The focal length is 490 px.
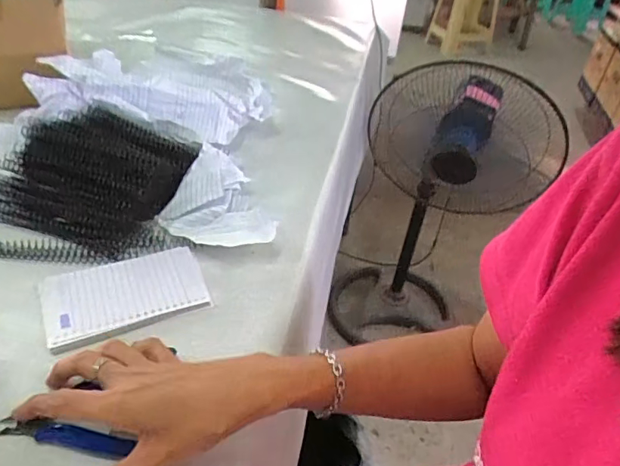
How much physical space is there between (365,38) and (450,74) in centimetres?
26.6

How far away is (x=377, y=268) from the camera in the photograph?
64.88 inches

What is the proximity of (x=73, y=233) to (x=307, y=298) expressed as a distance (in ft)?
0.802

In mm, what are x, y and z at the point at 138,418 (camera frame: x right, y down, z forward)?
(-108, 117, 309)

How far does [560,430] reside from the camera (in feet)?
0.809

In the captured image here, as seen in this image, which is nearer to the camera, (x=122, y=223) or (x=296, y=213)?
(x=122, y=223)

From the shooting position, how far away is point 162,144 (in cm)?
58.7

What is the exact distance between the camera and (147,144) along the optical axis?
22.73 inches

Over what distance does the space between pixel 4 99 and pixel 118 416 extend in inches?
24.92

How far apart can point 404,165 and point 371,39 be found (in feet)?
0.947

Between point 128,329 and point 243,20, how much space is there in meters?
0.897

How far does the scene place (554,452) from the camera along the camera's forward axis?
0.811 ft

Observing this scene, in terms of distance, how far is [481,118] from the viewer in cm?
99.8

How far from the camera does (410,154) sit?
1.112 metres

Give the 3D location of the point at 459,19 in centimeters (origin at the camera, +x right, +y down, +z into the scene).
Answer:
(70.0, -100.2, 230.3)

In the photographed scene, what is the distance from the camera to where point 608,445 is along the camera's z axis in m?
0.218

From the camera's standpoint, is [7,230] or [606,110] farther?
[606,110]

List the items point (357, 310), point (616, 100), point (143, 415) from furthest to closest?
1. point (616, 100)
2. point (357, 310)
3. point (143, 415)

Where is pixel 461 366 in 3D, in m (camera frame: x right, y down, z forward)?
(0.124, 0.109, 0.400)

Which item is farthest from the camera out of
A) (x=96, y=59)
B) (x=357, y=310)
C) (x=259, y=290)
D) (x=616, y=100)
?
(x=616, y=100)

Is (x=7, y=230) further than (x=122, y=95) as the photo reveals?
No

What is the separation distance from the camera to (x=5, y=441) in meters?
0.338

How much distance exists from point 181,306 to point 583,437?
320 mm
